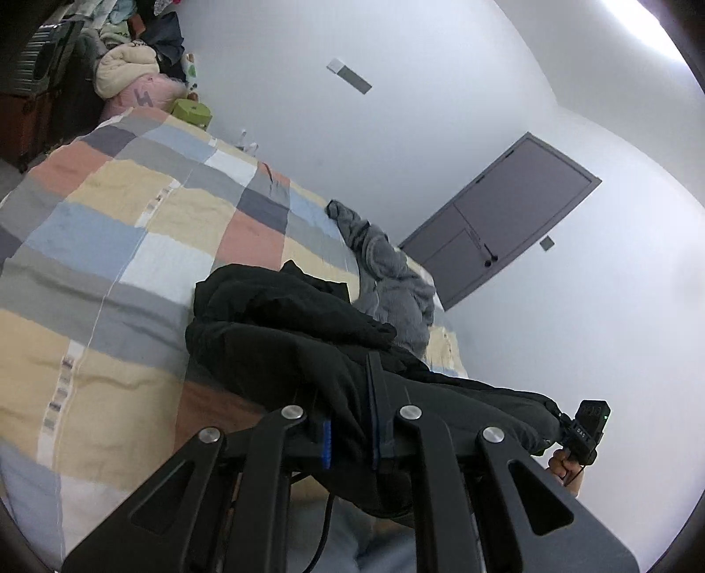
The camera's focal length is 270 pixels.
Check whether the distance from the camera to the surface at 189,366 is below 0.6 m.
yes
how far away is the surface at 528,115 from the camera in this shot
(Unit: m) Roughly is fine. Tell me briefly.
The depth is 1.6 m.
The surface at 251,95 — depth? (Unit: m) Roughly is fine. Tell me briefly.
Its depth is about 1.4 m.
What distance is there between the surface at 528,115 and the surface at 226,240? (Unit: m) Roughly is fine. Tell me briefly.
Around 2.6 m, point to point.
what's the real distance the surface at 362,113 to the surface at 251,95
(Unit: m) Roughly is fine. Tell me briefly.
Best guess: 0.8 m.
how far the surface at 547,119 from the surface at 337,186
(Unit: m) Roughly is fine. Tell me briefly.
I'd say 2.2 m.
